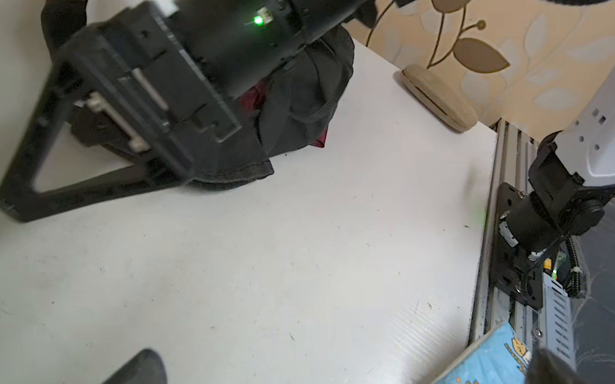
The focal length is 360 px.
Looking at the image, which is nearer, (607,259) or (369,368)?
(369,368)

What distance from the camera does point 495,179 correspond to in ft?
1.84

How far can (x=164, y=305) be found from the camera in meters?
0.31

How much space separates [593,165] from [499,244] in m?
0.15

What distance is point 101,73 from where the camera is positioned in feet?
0.50

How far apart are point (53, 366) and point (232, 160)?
0.656 ft

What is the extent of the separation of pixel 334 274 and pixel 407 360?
0.329 feet

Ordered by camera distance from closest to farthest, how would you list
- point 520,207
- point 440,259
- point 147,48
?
point 147,48 < point 440,259 < point 520,207

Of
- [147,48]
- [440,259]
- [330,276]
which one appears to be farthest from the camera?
[440,259]

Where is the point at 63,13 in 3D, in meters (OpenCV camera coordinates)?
(-0.255, -0.178, 0.401)

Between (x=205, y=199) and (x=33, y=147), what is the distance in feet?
0.68

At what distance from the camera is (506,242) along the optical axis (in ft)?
1.53

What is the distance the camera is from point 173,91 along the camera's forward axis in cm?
16.5

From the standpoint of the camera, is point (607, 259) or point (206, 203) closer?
point (206, 203)

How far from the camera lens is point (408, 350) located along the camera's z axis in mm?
349

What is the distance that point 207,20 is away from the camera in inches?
6.53

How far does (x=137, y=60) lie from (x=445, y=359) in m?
0.35

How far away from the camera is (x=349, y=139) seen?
50.5 centimetres

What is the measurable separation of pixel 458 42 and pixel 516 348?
1.781ft

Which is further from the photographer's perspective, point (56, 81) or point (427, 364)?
point (427, 364)

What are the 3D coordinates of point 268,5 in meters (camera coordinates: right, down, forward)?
(-0.018, -0.083, 0.169)

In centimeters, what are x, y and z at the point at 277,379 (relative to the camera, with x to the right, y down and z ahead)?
(-2.1, 13.7, 30.3)

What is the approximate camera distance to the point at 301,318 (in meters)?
0.34
